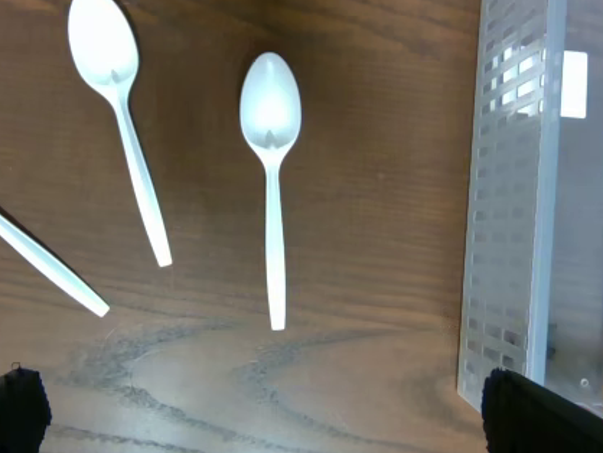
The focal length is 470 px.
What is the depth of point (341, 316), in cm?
30.1
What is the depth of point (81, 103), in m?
0.285
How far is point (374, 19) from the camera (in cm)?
30.6
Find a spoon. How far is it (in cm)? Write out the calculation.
Position in the image: (270, 101)
Endpoints: (270, 52), (270, 319)
Apparent size = 319 - 52 = 267 px
Physical size ~ 16.3 cm
Depth = focal length * physical size / apparent size = 470 * 16.3 / 267 = 28.7 cm
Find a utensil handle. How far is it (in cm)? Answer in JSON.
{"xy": [45, 263], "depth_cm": 28.1}
